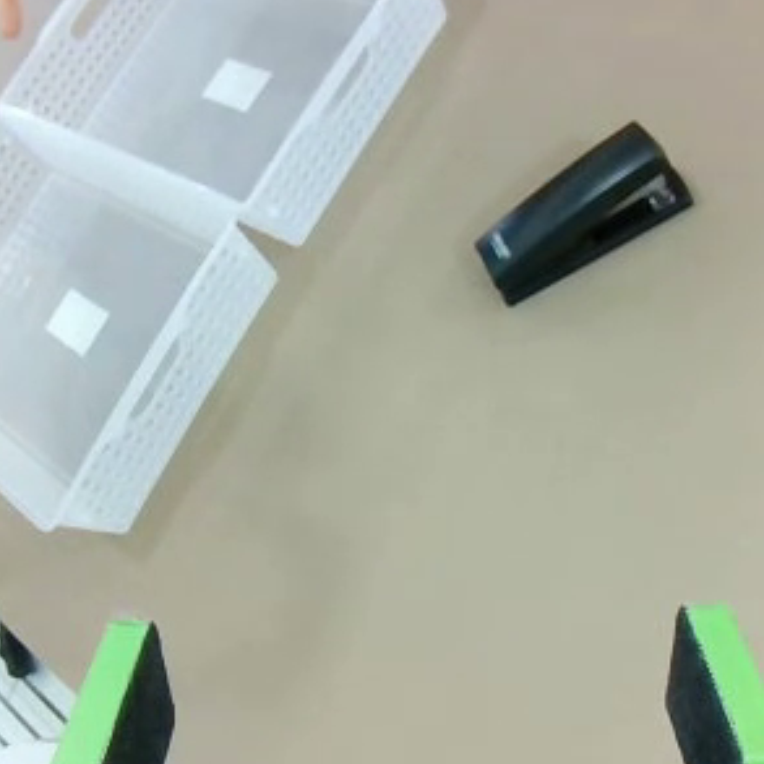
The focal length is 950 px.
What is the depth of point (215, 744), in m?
0.50
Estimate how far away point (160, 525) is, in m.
0.57
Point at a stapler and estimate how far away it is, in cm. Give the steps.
Location: (585, 209)
Opposite edges: (489, 274), (669, 159)
Size in the image = sqrt((669 - 489)**2 + (274 - 159)**2) = 214 px
True size ~ 11.3 cm
Distance = focal length * true size / size in the image = 950 * 11.3 / 214 = 50.2 cm
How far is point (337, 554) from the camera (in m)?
0.52
